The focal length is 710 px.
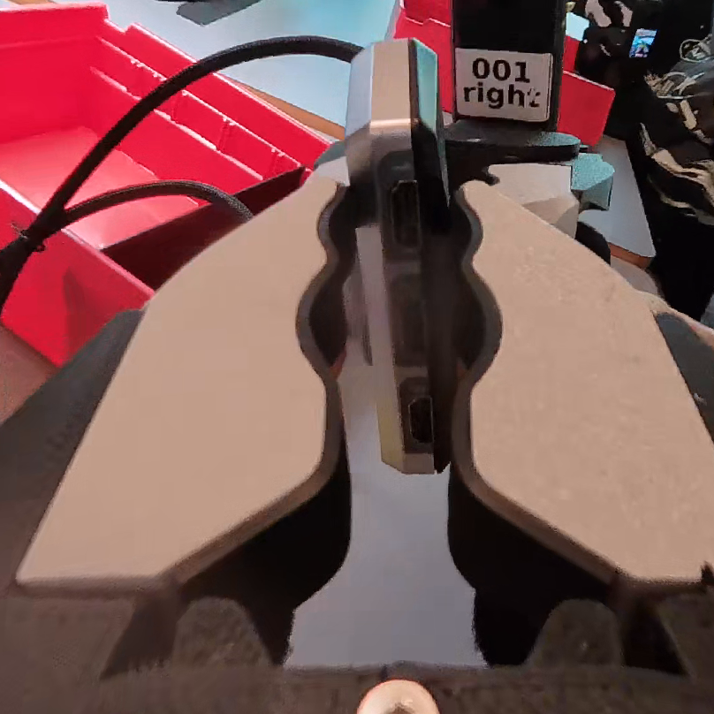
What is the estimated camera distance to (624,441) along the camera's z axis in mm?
77

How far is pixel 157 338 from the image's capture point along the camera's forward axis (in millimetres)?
92

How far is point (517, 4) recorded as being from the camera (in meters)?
0.249

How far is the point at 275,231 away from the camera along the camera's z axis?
0.110m

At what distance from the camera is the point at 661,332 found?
0.295 ft

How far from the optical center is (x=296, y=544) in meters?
0.075

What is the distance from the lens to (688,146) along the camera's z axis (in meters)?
1.010

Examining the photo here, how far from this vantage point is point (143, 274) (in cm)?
41.0

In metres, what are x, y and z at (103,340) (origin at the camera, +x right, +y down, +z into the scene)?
(-0.031, -0.003, 0.092)

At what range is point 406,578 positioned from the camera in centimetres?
39.0
